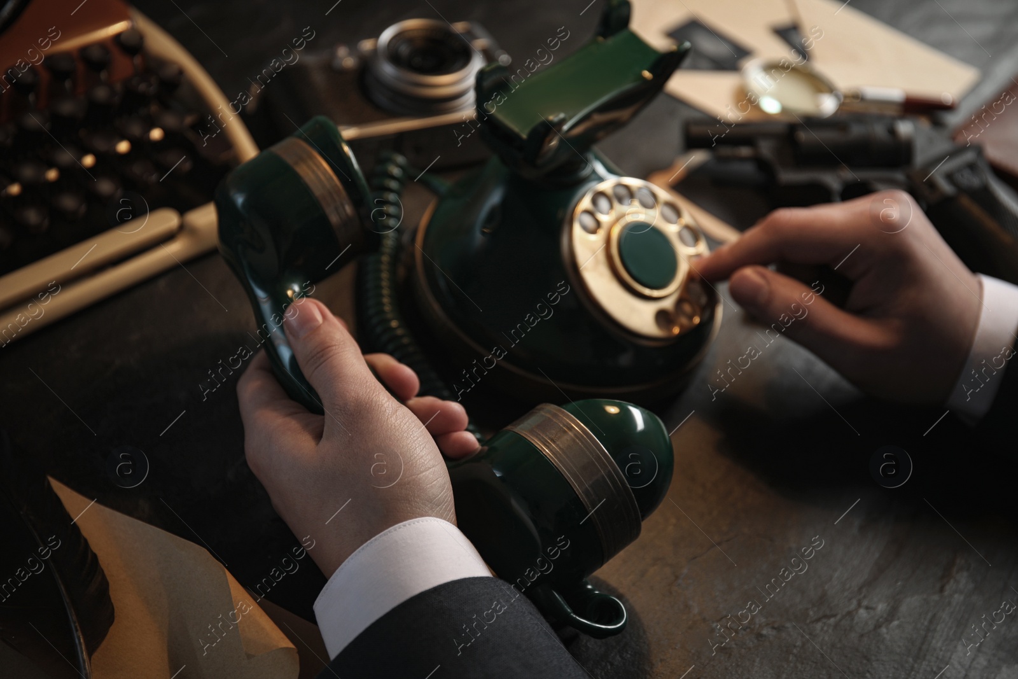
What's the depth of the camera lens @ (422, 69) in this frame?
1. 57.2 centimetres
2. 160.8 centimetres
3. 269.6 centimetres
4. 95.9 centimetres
1.
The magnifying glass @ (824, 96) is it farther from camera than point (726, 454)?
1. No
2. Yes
2.
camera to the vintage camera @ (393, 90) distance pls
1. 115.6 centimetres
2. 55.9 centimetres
2.
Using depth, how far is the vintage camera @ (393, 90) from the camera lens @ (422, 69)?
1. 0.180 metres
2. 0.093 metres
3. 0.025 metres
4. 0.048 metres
3.
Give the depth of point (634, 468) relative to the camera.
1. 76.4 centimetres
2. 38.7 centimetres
2.
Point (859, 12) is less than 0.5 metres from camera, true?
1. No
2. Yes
1.
